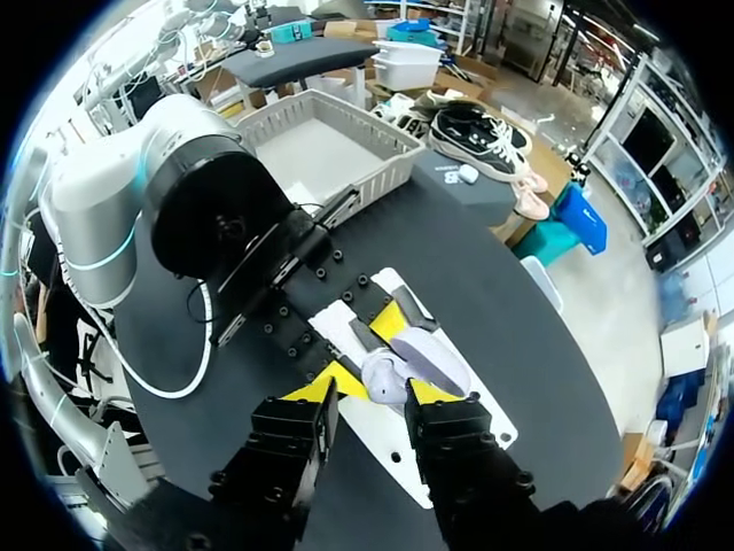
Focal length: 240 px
What's the distance from my viewpoint to the point at (280, 412)?
0.074 m.
Tell me how far into the scene the point at (530, 222) sits, measured from the camera.
0.902 m.
please estimate depth for the point at (218, 220)
0.093 m.
Which is the closer of the two, the point at (577, 310) or the point at (335, 144)?
The point at (335, 144).
Length of the straight line joining the point at (403, 87) and the point at (431, 210)?
1.445 m.
Looking at this photo, would you say the point at (403, 87) is nearer to the camera than the point at (431, 210)? (Y/N)
N.
